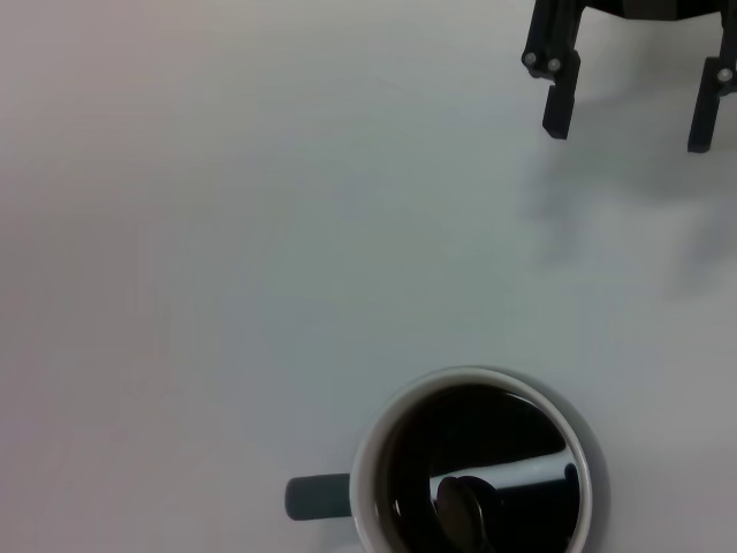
> Depth of the spot at x=568, y=187 from the viewer in centimetres?
34.0cm.
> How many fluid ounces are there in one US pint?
16 US fluid ounces
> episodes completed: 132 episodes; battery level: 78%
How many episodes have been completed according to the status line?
A total of 132 episodes have been completed.
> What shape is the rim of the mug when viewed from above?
The rim of the mug is round.
> The spot at x=419, y=401 vs the spot at x=454, y=107, which is nearer the lens?
The spot at x=419, y=401.
> Estimate the distance between the camera and the cup at x=472, y=485. Measure in centimetres.
30.4cm.
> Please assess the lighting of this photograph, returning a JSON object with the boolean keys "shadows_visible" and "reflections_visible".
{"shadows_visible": true, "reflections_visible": true}
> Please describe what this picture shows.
The picture shows a mug of dark liquid on a plain pale surface, viewed from above, with the two dark fingers of a gripper visible at the top right.
